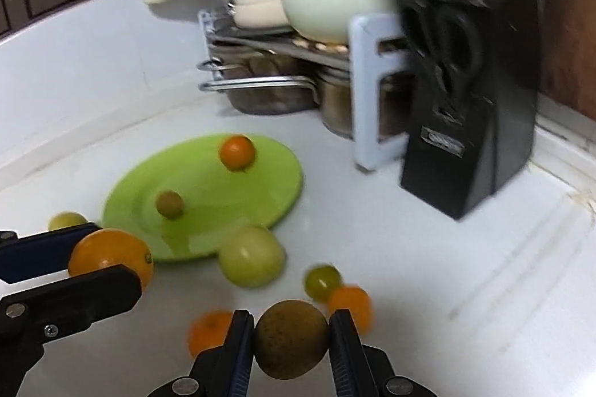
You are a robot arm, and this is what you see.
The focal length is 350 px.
Along the camera's depth axis, the dull yellow fruit near (290, 333) relative to the black knife block near (464, 152) is closer.
Horizontal move in the image needed to bring the green plate near (223, 201) to the black knife block near (464, 152): right.
toward the green plate near (223, 201), the camera-relative depth direction for the dull yellow fruit near (290, 333): farther
In the frame, the dull yellow fruit near (290, 333) relative to the black knife block near (464, 152) is on the left.
